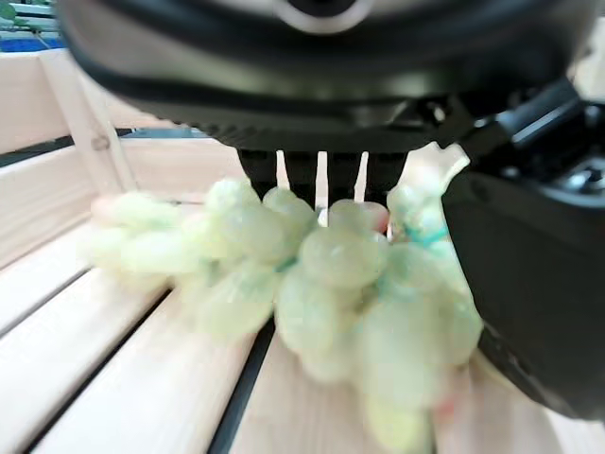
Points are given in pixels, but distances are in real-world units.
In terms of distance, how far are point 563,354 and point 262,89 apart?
0.091 meters

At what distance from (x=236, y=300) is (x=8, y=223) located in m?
0.249

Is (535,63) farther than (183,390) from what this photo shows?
No

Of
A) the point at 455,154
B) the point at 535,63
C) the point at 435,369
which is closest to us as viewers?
the point at 535,63

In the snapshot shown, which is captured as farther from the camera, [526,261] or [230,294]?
[230,294]

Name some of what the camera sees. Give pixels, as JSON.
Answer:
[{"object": "grapes", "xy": [331, 294]}]

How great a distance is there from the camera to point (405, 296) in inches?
3.83

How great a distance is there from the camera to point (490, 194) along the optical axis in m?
0.062

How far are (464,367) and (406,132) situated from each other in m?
0.096

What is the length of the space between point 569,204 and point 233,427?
0.434ft

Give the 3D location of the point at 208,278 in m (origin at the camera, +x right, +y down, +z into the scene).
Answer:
(-0.049, 0.020, 0.129)

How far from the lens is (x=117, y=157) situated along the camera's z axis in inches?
12.14

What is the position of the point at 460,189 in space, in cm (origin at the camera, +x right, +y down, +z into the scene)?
(3.4, -1.1, 6.8)

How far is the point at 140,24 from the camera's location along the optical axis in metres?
0.045

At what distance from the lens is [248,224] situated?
11.0 cm

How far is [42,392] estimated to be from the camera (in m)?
0.127

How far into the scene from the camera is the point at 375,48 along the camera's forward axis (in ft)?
0.155

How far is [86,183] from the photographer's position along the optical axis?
12.06 inches
